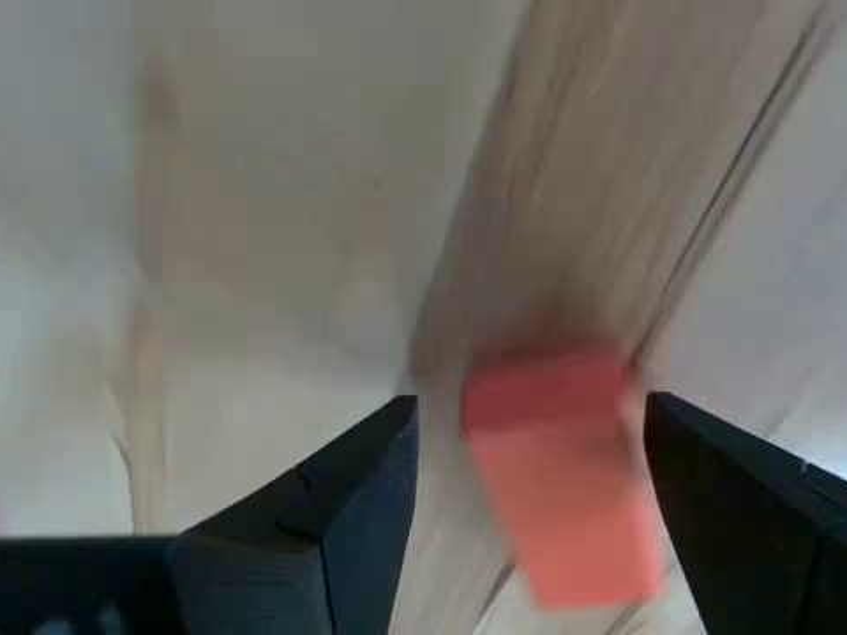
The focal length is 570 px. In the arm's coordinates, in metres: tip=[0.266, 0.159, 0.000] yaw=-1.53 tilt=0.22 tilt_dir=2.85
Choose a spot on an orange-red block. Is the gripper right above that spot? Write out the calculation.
Orange-red block: pixel (558, 473)
Spot straight below the gripper: (539, 416)
Error right in the image ≈ 0.004 m
Error up in the image ≈ -0.006 m
Image right, in the arm's axes = (cos(yaw), sin(yaw)) = (cos(-1.53), sin(-1.53)) = (0.041, -0.999)
Image up, in the arm's axes = (-sin(yaw), cos(yaw)) = (0.999, 0.041)
Move = error right * image right + error up * image up = 0.004 * (0.041, -0.999) + (-0.006) * (0.999, 0.041) = (-0.006, -0.004) m
New position = tip + move = (0.266, 0.159) + (-0.006, -0.004) = (0.260, 0.155) m
Length of the move = sqrt((-0.006)^2 + (-0.004)^2) = 0.007 m
Lined up (within 0.02 m)? 0.007 < 0.02, so yes
